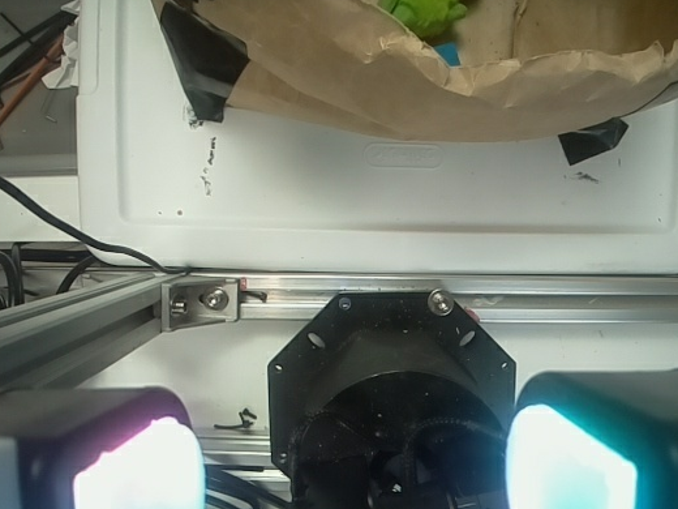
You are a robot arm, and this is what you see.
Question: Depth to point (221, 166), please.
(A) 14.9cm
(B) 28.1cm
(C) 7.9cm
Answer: (B)

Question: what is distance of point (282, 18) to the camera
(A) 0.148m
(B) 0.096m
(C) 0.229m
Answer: (A)

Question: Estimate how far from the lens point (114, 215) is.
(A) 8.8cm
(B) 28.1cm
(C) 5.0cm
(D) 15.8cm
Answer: (B)

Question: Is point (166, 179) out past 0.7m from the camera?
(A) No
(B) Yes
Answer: (A)

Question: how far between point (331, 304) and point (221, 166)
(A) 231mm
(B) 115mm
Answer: (B)

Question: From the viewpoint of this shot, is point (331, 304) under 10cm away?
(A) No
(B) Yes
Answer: (A)

